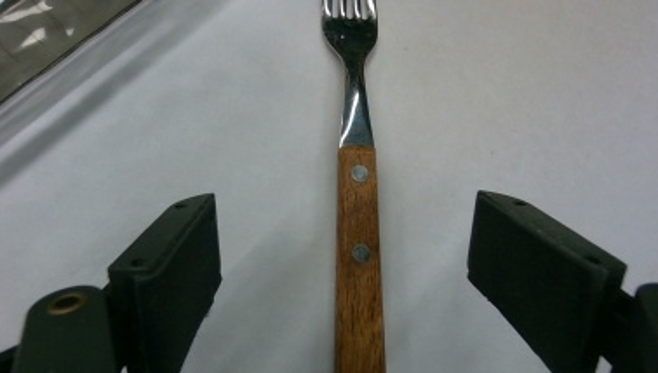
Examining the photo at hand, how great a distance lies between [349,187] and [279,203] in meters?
0.027

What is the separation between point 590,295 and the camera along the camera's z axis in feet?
0.213

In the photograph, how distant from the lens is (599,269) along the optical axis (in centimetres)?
6.4

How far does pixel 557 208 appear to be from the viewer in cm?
14.8

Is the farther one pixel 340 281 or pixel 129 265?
pixel 340 281

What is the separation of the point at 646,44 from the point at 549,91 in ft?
0.191

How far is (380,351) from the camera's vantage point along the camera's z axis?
0.116 metres

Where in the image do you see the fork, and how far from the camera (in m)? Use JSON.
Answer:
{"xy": [357, 199], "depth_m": 0.129}

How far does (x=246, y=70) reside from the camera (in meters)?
0.153

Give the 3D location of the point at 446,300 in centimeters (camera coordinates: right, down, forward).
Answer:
(4.1, 4.0, 13.2)

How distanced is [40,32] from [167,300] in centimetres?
12.0

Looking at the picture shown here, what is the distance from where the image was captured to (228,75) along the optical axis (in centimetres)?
15.1

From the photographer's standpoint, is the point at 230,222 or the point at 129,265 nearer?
the point at 129,265

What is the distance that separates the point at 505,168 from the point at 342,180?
68mm

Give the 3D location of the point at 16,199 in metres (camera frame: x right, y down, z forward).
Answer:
(-0.110, 0.005, 0.128)

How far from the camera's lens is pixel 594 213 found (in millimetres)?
149

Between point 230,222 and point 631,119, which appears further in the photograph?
point 631,119

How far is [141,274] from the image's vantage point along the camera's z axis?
0.063m
